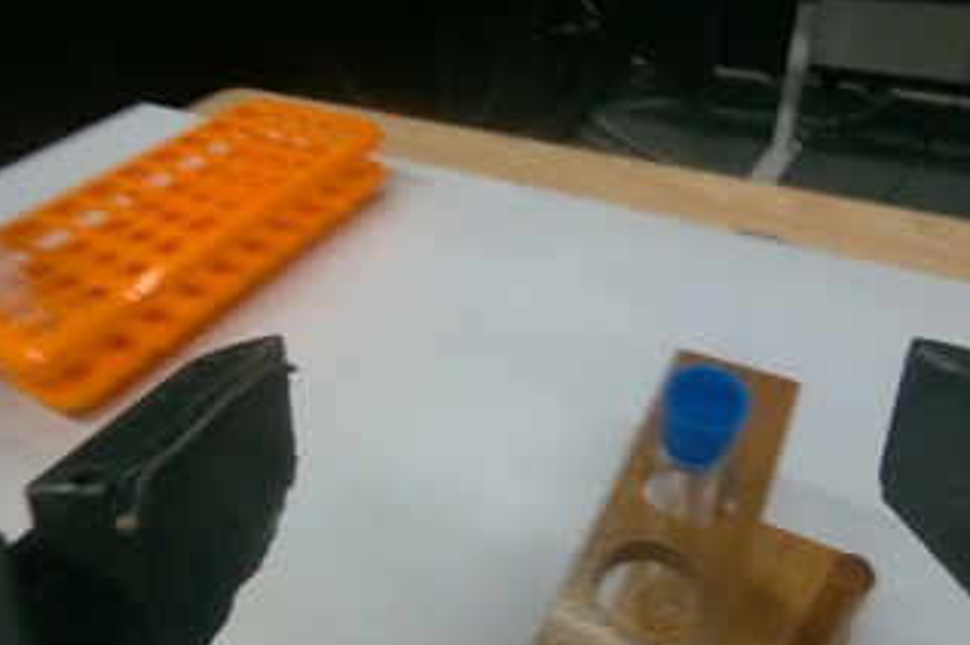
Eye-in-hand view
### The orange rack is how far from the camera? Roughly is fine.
0.34 m.

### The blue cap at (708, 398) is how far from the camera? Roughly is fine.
0.13 m.

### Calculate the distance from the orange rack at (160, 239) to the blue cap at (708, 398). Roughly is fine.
0.31 m.

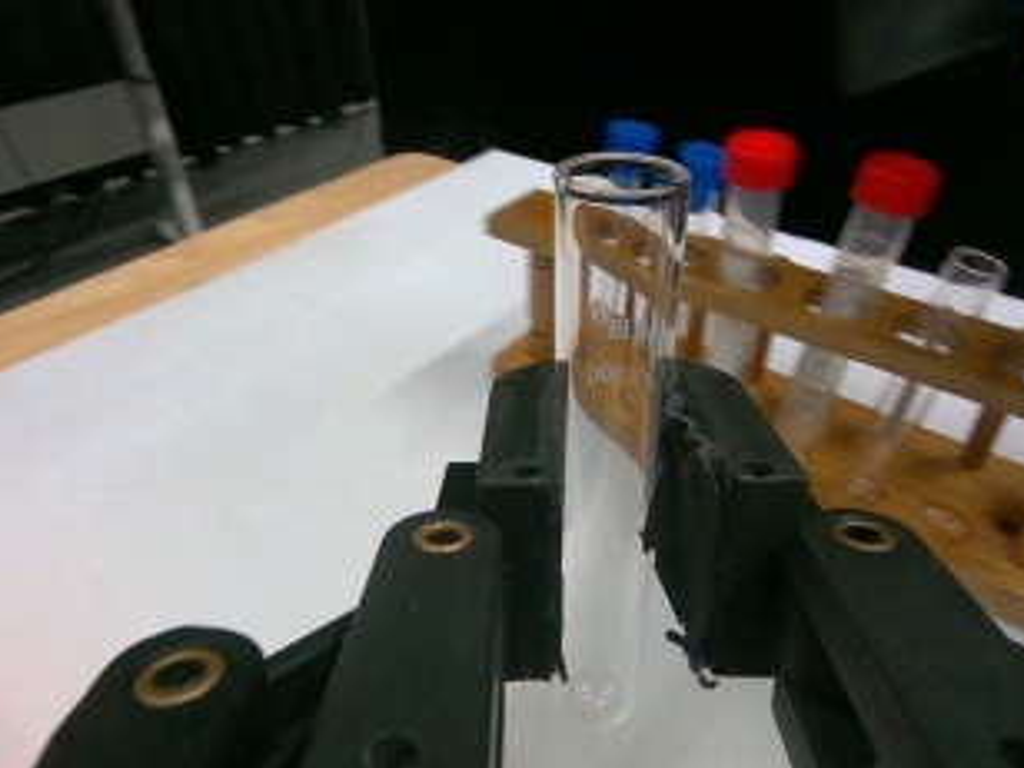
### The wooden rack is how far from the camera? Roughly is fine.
0.26 m.

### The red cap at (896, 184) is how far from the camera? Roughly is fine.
0.20 m.

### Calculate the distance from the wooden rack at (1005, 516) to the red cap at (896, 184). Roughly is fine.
0.14 m.

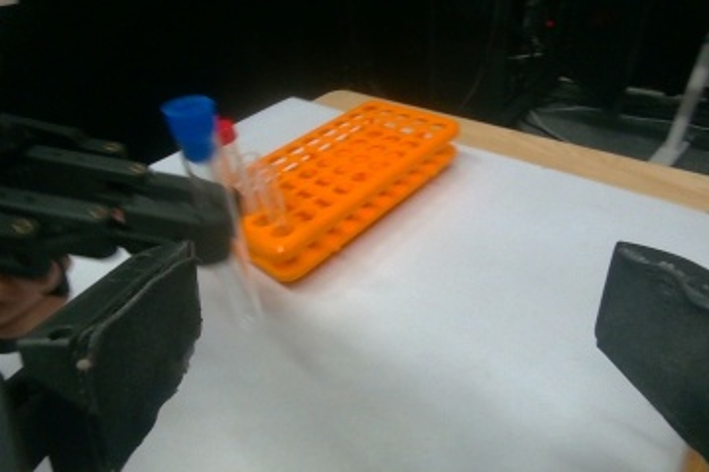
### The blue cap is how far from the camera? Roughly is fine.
0.15 m.

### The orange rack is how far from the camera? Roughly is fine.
0.38 m.

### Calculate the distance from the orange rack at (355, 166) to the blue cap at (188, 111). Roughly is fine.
0.24 m.

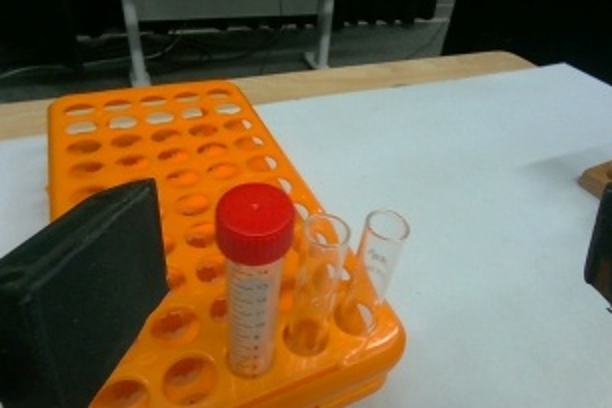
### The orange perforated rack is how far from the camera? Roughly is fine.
0.27 m.

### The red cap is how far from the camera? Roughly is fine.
0.11 m.

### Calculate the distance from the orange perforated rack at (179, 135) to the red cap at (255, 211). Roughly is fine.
0.18 m.

